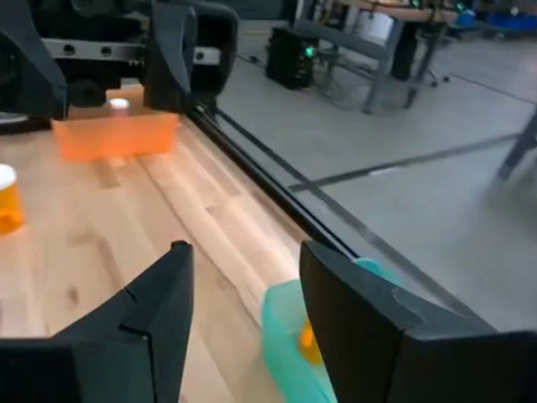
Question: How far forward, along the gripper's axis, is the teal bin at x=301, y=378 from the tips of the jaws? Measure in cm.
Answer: That'd be 9.2 centimetres.

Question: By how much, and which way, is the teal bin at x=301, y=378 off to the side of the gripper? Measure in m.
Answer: That's 0.045 metres to the right.

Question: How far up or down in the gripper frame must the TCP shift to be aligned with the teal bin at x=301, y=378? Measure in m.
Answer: You'd move 0.147 metres down.

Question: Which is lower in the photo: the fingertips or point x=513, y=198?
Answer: The fingertips are lower in the photo.

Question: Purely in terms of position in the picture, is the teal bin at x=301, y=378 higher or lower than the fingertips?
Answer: The teal bin at x=301, y=378 is lower in the picture.

